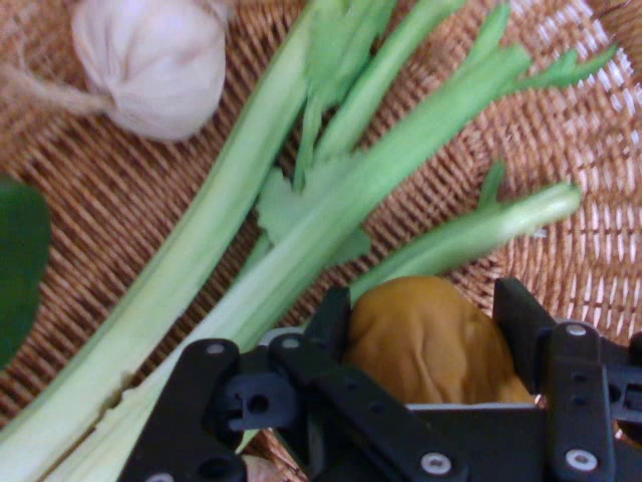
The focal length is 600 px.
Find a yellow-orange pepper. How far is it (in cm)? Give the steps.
Location: (419, 338)
Opposite edges: (349, 339), (504, 339)
Span in the image = 504 − 349 = 155 px
True span ≈ 4.3 cm
Depth = focal length × true span / span in the image = 600 × 4.3 / 155 = 16.6 cm
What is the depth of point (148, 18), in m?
0.178
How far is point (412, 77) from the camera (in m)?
0.240
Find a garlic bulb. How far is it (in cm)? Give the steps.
Location: (150, 54)
Opposite edges: (85, 70), (224, 70)
Span in the image = 224 − 85 = 139 px
True span ≈ 4.2 cm
Depth = focal length × true span / span in the image = 600 × 4.2 / 139 = 18.1 cm
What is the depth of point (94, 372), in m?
0.182
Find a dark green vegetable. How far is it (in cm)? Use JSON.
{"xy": [25, 231], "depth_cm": 18.0}
